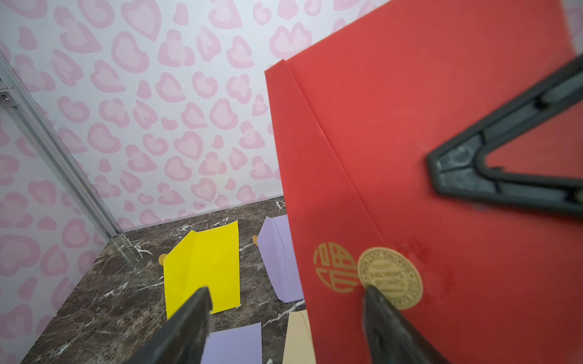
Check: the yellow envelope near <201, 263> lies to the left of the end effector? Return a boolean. True
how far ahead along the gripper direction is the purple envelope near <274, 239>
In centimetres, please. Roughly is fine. About 30 centimetres.
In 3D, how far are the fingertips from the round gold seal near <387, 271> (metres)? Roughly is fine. Estimated at 0.05 metres.
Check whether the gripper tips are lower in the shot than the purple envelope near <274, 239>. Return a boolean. True.
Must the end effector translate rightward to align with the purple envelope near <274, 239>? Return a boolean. False
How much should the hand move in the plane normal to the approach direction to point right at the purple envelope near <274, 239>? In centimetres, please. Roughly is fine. Move 2 centimetres left and 24 centimetres down.
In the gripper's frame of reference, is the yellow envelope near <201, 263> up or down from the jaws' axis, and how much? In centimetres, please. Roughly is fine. The gripper should go 27 centimetres down.
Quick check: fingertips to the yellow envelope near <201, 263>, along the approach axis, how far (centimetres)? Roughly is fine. I'd say 26 centimetres.
